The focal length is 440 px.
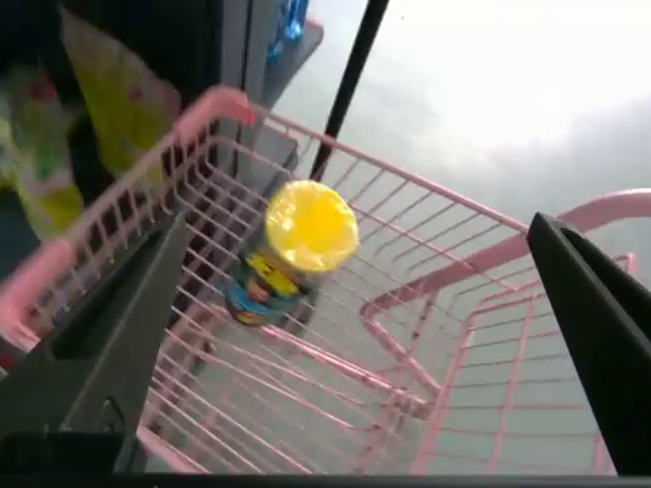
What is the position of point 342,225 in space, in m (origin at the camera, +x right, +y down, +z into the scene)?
(0.012, -0.014, 0.346)

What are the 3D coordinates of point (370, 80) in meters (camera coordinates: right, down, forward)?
(0.177, -0.647, 1.751)

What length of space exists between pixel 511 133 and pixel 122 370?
1.949 metres

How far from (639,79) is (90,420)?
279.5 cm

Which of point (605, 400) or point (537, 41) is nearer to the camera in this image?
point (605, 400)

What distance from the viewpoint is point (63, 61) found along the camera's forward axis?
1.841 feet

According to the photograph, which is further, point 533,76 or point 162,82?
point 533,76

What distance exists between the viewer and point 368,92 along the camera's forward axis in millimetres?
1717

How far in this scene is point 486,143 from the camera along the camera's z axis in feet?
5.698

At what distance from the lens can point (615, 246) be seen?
1.597m

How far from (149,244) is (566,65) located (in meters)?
2.499

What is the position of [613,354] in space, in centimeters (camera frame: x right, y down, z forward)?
(5.4, 2.1, 8.3)

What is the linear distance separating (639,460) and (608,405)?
1.1 cm

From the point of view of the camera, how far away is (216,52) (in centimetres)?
45.9

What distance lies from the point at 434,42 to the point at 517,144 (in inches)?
23.69

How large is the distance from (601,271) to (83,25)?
1.817 ft

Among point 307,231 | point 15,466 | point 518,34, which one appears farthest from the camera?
point 518,34

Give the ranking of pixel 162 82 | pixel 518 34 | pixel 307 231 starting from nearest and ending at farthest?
1. pixel 307 231
2. pixel 162 82
3. pixel 518 34

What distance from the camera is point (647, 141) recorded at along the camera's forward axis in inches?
77.37

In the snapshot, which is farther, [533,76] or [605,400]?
[533,76]

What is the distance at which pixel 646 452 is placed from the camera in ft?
0.244

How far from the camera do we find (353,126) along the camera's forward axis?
5.291 feet

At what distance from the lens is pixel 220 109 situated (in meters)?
0.448
